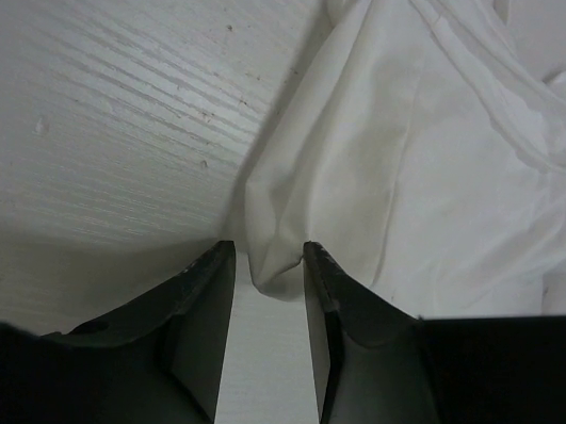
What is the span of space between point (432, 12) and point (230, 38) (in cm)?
11.0

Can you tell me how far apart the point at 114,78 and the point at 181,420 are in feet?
0.297

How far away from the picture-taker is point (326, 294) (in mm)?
95

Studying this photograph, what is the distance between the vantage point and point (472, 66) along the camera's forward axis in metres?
0.221

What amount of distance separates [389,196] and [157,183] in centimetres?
11.5

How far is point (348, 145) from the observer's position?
0.180 meters

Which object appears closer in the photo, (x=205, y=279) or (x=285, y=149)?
(x=205, y=279)

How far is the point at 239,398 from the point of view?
0.575 feet

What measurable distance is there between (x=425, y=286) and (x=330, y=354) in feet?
0.599

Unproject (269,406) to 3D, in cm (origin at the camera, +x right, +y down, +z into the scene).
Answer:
(-0.6, 8.8, 18.8)

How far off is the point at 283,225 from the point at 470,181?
149 mm

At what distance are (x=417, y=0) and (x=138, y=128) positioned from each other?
14.0 centimetres

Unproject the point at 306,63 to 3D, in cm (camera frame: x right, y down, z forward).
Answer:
(0.9, -5.7, 15.8)

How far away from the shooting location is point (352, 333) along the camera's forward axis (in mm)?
68

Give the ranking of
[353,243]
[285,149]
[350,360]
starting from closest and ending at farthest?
[350,360]
[285,149]
[353,243]

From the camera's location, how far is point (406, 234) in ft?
0.725

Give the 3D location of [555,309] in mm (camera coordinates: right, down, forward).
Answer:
(283, 101, 430)

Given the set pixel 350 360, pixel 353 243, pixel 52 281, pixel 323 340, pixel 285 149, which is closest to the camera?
pixel 350 360

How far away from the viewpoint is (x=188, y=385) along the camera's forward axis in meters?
0.088

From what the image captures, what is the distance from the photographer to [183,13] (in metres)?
0.124

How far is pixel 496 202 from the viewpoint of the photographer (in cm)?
28.4

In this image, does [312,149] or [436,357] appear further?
[312,149]

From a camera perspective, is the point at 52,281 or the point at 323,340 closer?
the point at 323,340
